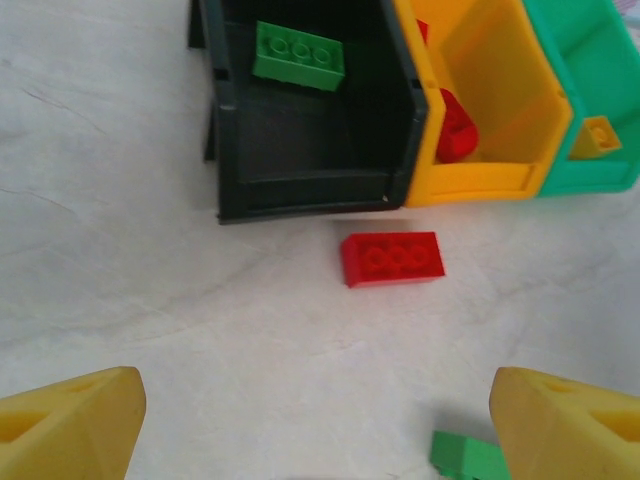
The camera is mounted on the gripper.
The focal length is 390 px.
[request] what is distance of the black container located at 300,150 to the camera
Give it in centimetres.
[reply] 28.0 cm from the camera.
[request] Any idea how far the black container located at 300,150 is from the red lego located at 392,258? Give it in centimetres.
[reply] The distance is about 10.0 cm.
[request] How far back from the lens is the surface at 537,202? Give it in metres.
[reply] Its depth is about 0.347 m.
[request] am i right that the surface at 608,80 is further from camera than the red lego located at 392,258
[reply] Yes.
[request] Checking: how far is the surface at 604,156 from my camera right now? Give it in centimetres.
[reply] 34.9 cm.
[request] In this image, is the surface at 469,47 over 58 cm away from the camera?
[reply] No.
